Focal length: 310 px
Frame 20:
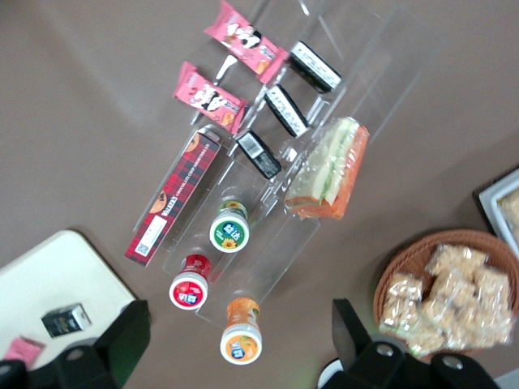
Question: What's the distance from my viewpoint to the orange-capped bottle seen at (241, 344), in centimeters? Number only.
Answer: 40.6

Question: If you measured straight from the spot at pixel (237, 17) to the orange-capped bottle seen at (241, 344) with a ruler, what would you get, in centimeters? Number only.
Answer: 45.7

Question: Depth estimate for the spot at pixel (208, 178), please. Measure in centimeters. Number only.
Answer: 56.1

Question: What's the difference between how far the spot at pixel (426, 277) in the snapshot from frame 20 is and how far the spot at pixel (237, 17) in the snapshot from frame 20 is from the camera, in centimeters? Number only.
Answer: 15.9

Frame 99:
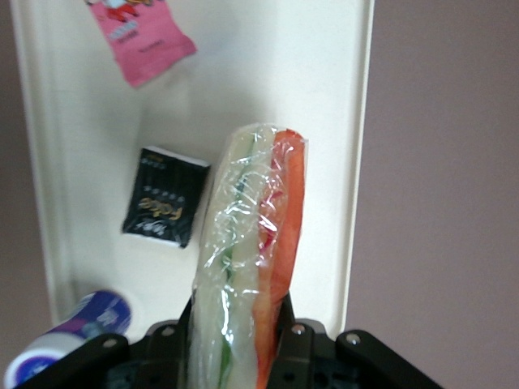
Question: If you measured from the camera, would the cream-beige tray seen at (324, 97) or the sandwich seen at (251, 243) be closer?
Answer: sandwich

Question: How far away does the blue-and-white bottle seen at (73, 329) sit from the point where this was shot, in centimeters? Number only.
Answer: 22.7

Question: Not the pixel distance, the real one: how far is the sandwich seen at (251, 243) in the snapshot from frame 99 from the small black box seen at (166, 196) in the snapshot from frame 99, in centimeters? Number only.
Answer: 13.5

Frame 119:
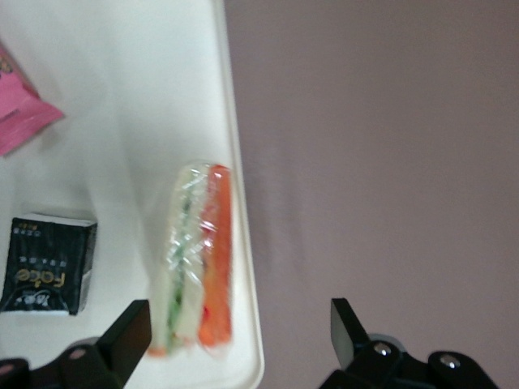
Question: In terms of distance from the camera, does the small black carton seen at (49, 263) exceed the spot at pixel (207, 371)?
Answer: nope

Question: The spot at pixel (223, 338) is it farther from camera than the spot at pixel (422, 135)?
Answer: nope

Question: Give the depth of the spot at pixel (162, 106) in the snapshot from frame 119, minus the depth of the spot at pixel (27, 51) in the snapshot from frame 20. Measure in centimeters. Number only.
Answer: -26.1

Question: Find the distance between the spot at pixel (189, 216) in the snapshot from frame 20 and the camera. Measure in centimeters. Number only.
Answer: 58.2

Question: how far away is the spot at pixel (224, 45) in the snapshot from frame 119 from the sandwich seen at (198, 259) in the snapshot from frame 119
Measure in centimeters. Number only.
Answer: 18.0

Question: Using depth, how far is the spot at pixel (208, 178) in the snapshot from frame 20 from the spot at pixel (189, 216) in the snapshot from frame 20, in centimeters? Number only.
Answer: 8.1

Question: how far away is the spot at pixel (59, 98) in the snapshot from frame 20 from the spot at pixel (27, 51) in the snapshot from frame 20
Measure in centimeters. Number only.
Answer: 8.6

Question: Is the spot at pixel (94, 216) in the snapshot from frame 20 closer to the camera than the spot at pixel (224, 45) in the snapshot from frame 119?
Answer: nope

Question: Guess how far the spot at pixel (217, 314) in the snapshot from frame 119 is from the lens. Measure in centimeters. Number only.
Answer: 25.5

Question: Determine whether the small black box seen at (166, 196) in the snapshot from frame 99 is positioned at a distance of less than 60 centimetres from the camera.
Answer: yep

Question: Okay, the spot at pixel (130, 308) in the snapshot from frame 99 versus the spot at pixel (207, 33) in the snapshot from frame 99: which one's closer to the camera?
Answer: spot at pixel (207, 33) in the snapshot from frame 99

